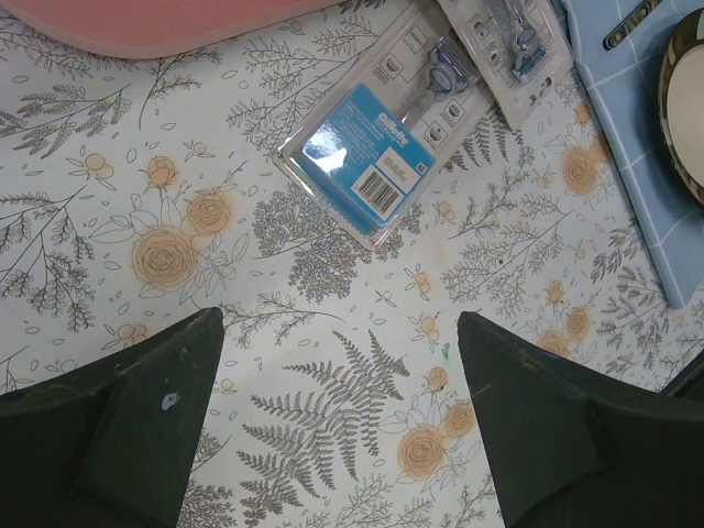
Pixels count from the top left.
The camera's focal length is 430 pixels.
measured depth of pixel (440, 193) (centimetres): 34.8
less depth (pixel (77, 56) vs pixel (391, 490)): pixel (77, 56)
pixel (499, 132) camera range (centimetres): 37.0
